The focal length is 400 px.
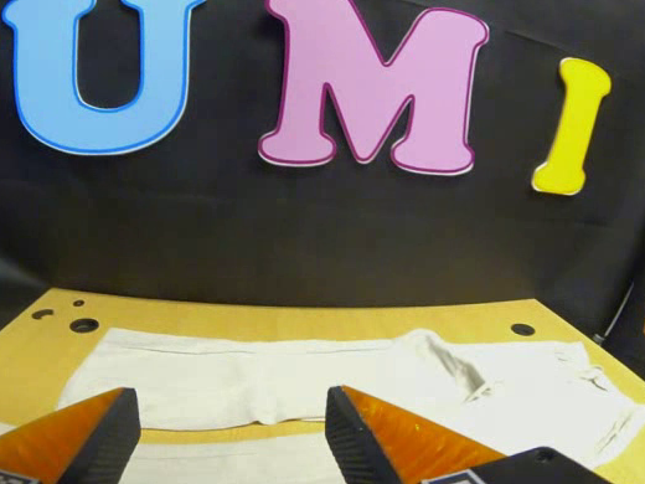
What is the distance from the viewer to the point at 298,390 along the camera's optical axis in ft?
1.66

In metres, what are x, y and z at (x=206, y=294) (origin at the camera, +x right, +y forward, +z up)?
(-0.211, 0.704, -0.113)

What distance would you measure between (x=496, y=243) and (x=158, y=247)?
62.1 centimetres

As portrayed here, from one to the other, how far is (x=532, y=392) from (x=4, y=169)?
3.081 feet

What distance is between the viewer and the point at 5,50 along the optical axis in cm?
40.2

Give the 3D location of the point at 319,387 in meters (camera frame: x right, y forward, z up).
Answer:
(0.004, 0.516, -0.227)

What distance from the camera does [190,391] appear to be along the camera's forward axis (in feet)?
1.55

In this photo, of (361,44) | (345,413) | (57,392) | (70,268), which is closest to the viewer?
(345,413)

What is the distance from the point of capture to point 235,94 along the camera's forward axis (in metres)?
0.52

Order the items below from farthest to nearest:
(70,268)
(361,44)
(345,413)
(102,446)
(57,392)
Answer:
(70,268) > (361,44) > (57,392) > (345,413) > (102,446)

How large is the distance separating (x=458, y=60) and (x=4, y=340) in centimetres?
90.6

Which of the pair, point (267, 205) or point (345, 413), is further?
point (267, 205)

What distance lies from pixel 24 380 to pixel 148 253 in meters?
0.33

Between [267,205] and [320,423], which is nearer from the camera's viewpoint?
[320,423]

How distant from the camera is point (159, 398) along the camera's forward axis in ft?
1.46

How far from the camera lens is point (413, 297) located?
746 millimetres

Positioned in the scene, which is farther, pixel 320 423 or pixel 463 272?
pixel 463 272

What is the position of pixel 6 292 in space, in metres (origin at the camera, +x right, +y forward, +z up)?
(-0.634, 0.619, -0.133)

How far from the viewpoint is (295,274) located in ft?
2.25

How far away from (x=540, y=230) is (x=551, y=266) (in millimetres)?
119

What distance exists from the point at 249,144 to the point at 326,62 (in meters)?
0.18

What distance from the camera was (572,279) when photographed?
79.4cm

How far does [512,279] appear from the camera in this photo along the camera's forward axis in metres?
0.77
